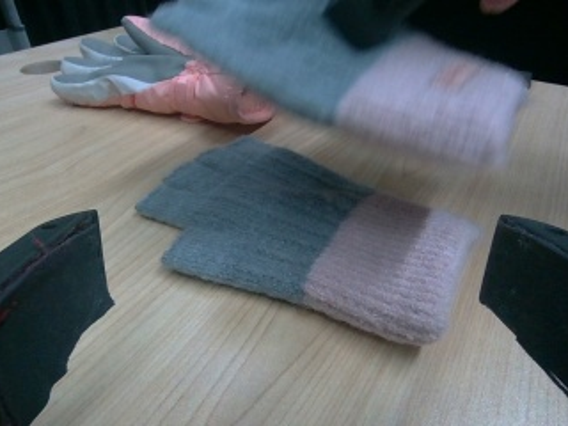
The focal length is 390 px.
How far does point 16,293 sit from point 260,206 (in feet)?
0.456

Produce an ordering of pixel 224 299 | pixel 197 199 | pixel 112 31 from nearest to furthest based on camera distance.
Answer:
1. pixel 224 299
2. pixel 197 199
3. pixel 112 31

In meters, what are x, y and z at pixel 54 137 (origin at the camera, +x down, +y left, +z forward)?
(-0.055, 0.169, 0.271)

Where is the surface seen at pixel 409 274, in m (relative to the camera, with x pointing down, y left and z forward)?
(0.025, -0.050, 0.159)

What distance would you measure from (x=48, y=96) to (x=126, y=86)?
0.099 metres

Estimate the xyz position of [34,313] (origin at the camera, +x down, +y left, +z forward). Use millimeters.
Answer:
(18, 44, 65)

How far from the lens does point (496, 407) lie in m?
0.133

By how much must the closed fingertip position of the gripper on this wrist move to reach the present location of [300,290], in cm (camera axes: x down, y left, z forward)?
(2.3, -0.5, 4.0)

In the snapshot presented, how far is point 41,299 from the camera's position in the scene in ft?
0.221

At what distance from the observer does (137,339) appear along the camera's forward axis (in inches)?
5.68

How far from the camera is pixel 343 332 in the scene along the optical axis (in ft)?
0.500

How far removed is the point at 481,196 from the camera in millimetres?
231

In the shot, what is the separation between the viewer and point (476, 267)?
0.184m

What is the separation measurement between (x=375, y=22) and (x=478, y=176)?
0.452ft

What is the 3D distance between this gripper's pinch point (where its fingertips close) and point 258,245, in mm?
61

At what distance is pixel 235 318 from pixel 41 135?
222 millimetres

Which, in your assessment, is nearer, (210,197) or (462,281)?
(462,281)

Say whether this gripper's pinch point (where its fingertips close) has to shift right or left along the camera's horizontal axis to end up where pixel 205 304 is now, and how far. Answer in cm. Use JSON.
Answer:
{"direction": "left", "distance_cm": 3.5}

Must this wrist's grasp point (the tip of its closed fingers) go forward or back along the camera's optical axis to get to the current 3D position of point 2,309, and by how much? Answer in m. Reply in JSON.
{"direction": "back", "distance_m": 0.056}

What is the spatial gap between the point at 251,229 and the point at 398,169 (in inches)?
4.64

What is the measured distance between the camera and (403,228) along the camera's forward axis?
18.2cm

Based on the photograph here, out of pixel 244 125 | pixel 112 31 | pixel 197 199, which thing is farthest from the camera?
pixel 112 31

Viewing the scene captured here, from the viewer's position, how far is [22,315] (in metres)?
0.062

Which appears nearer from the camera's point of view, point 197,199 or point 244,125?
point 197,199

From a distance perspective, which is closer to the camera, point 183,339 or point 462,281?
point 183,339

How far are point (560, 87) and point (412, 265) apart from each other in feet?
1.103

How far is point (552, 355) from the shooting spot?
7.0cm
